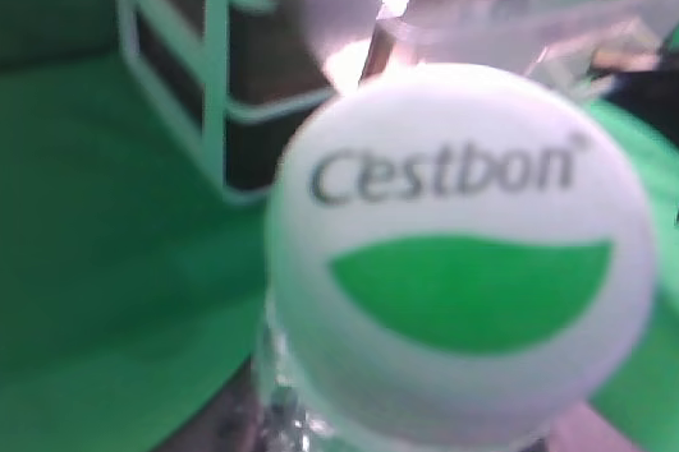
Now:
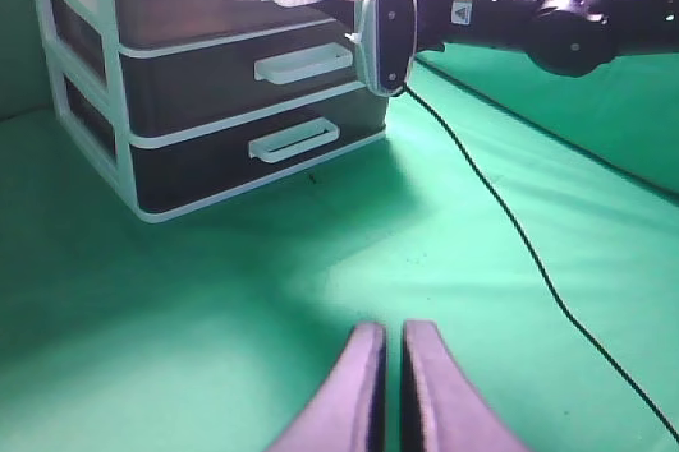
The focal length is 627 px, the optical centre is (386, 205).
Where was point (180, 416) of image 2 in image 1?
hidden
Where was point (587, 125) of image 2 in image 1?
out of view
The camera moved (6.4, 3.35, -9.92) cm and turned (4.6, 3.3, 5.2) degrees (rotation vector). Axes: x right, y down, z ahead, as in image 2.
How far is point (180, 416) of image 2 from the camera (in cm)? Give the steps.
In image 1: hidden, so can't triangulate
Estimated depth ≈ 49.0 cm
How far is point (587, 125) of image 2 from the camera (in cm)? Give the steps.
In image 1: out of view, so can't triangulate
Estimated depth ≈ 85.4 cm
